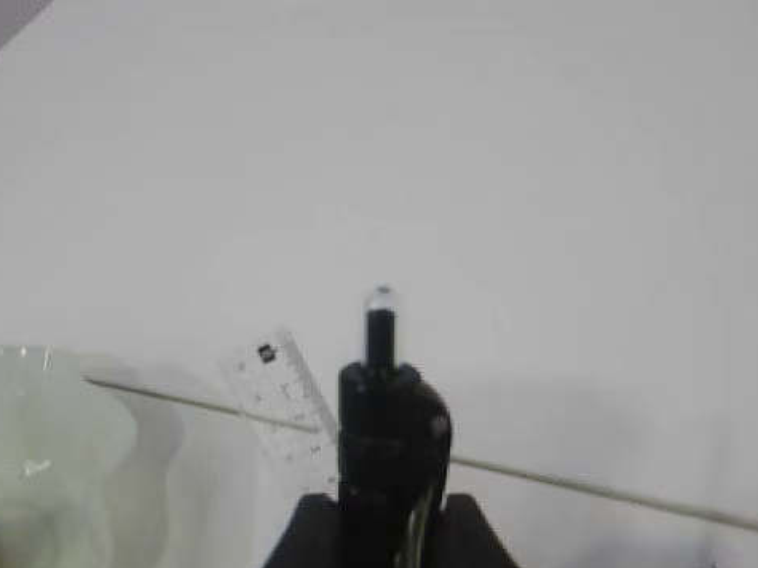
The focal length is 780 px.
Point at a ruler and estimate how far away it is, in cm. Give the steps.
Location: (267, 375)
Endpoints: (259, 436), (325, 402)
Apparent span = sqrt((325 - 259)**2 + (436 - 402)**2) = 74 px
Real span ~ 4.0 cm
Distance from the camera = focal length * real span / apparent span = 780 * 4.0 / 74 = 42.2 cm
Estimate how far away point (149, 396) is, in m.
0.463
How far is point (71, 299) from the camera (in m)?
0.541
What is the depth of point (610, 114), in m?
0.514
